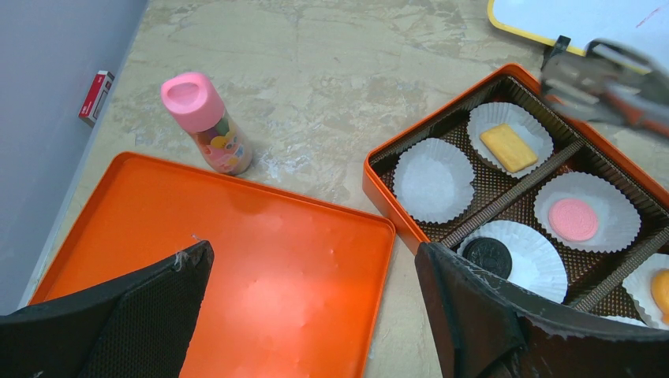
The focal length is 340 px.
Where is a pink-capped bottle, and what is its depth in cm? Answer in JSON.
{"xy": [193, 104], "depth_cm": 26.6}
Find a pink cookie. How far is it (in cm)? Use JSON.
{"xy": [572, 216], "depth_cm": 33.1}
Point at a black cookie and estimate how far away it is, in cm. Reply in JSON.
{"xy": [486, 251], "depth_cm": 31.0}
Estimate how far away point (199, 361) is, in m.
0.308
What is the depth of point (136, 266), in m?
0.343
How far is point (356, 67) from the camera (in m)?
0.426
